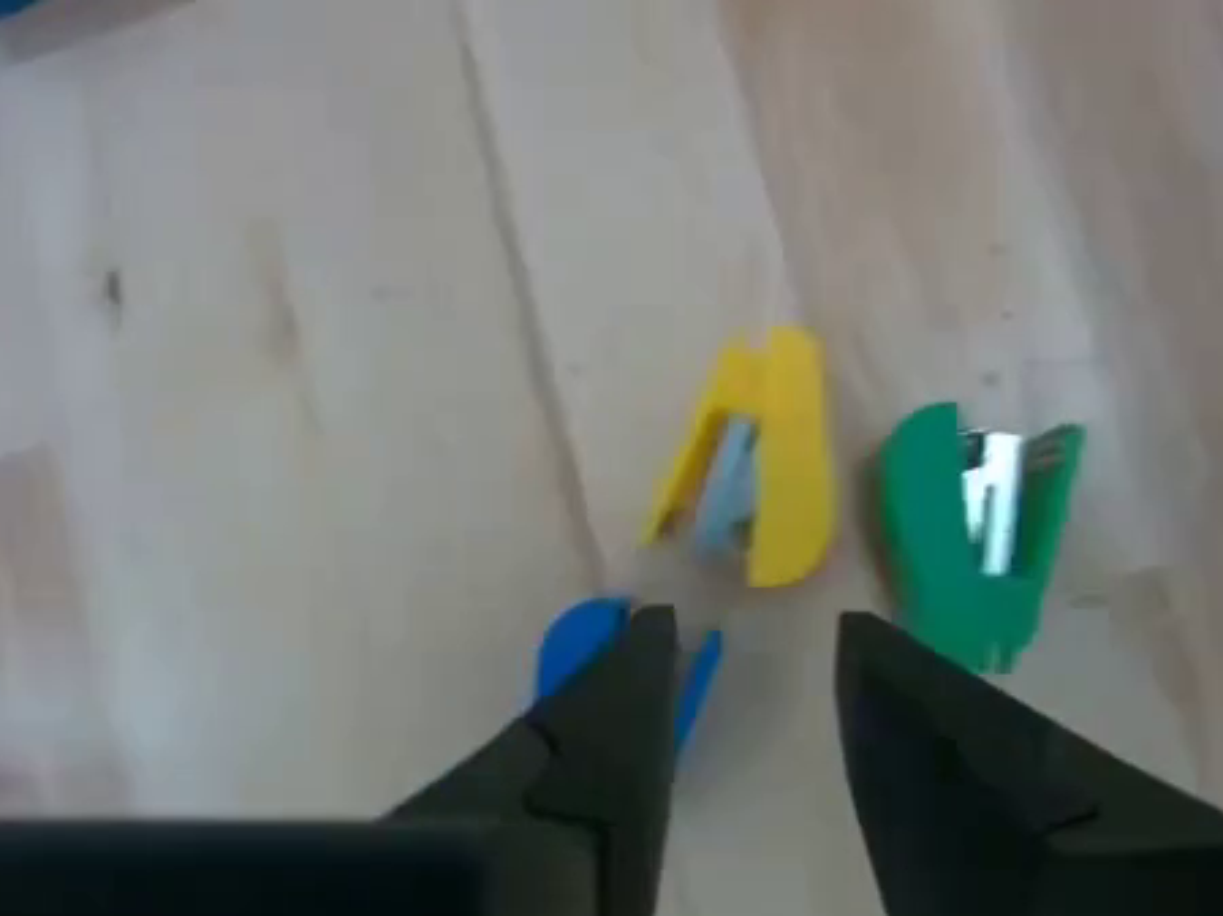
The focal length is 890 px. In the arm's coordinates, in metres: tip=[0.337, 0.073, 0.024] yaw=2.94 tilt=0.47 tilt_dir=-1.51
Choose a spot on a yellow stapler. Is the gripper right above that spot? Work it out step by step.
Yellow stapler: at (748, 487)
Going straight down, the gripper lands at: (771, 626)
Offset right in the image: about -0.002 m
Offset up in the image: about 0.021 m
Image right, in the arm's axes = (cos(yaw), sin(yaw)) = (cos(2.94), sin(2.94)) = (-0.980, 0.200)
Image up, in the arm's axes = (-sin(yaw), cos(yaw)) = (-0.200, -0.980)
Move = offset right * image right + offset up * image up = -0.002 * (-0.980, 0.200) + 0.021 * (-0.200, -0.980) = (-0.002, -0.021) m
Goal = tip + move = (0.337, 0.073) + (-0.002, -0.021) = (0.335, 0.052) m
Distance to move = sqrt((-0.002)^2 + (-0.021)^2) = 0.021 m
Lined up (within 0.02 m)? 0.021 >= 0.02, so no
